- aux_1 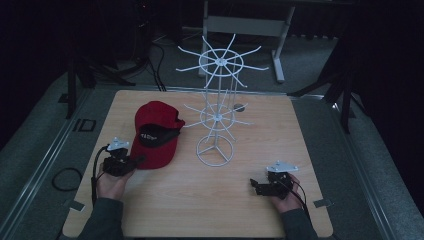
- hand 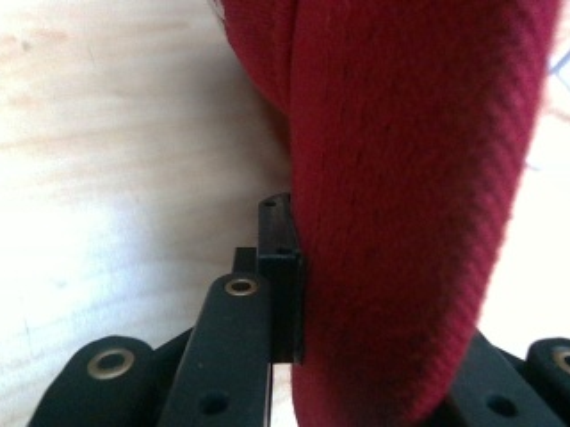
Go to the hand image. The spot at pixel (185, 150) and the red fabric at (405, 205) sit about 15.8cm from each other.
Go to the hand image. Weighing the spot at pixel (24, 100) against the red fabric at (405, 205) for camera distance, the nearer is the red fabric at (405, 205).
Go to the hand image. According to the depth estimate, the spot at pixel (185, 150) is 19.5cm from the camera.
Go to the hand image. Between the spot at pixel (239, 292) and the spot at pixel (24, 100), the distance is 18.0cm.
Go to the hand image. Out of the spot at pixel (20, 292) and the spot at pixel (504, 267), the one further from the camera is the spot at pixel (504, 267).
